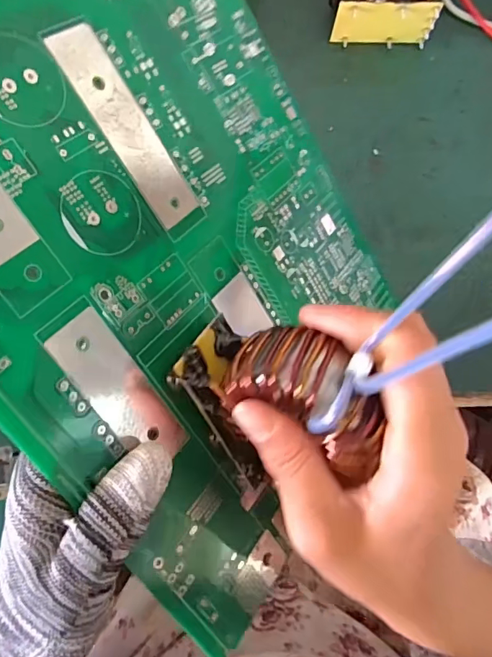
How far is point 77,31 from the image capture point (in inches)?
7.39

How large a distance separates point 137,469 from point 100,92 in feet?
0.51

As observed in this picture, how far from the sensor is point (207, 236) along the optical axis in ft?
0.75

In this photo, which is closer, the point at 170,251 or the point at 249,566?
the point at 170,251

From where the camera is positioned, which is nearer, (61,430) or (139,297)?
(61,430)

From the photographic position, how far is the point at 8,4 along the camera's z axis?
0.17 m

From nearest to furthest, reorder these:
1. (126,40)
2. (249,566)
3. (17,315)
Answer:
(17,315), (126,40), (249,566)

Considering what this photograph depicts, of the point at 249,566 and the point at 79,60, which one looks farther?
the point at 249,566

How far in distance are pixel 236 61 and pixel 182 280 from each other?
12.4cm

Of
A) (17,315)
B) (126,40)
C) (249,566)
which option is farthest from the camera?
(249,566)

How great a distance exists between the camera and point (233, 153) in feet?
0.79

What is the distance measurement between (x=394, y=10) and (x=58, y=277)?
0.34 meters

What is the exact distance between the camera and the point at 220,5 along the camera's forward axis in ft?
0.78

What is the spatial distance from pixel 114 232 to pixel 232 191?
0.232 feet

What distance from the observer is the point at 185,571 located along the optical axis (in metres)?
0.21

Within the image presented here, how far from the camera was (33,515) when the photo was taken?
17.6cm

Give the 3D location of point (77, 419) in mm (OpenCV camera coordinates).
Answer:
(-64, 34, 183)

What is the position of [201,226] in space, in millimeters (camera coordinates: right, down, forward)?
(-21, -49, 227)

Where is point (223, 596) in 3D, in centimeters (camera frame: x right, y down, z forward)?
(-1.1, 12.0, 22.8)

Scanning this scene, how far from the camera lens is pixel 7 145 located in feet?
0.56

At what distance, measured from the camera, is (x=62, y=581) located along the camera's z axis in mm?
174

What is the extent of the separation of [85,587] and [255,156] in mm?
208

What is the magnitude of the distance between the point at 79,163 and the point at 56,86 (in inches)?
1.23
